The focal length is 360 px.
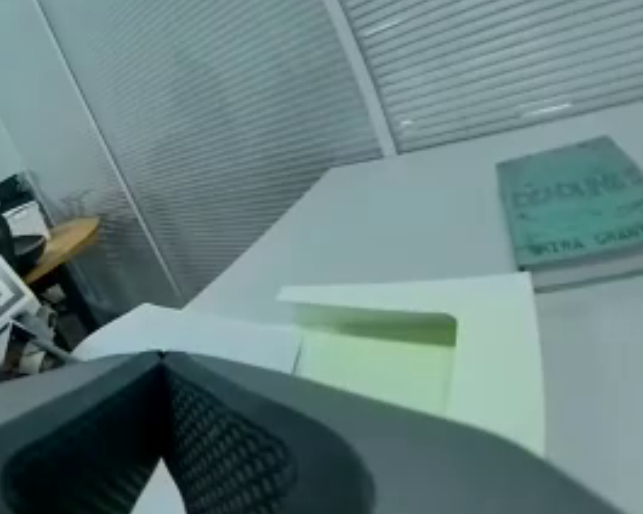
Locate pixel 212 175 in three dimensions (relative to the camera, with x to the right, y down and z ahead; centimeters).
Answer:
(-34.1, -25.8, 112.6)

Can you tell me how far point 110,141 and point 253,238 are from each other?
0.73 m

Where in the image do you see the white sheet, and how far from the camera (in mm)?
[175, 338], 486 mm

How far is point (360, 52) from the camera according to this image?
72.2 cm

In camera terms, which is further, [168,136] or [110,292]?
[110,292]

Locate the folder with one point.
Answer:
(464, 345)

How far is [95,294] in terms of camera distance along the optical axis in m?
2.25

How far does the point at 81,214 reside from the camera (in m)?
1.71

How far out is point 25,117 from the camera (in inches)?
57.18

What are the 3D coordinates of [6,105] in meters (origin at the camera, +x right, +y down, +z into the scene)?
(-1.822, -0.869, 1.485)

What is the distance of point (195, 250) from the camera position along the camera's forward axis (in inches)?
55.18

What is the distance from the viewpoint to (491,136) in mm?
720

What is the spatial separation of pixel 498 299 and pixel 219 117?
904 millimetres

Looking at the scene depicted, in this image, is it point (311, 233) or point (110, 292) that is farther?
point (110, 292)

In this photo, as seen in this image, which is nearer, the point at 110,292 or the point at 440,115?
the point at 440,115

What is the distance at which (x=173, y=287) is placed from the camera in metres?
1.63

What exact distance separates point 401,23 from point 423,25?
4.3 cm

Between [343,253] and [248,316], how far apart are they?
0.545ft

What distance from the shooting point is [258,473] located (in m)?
0.07
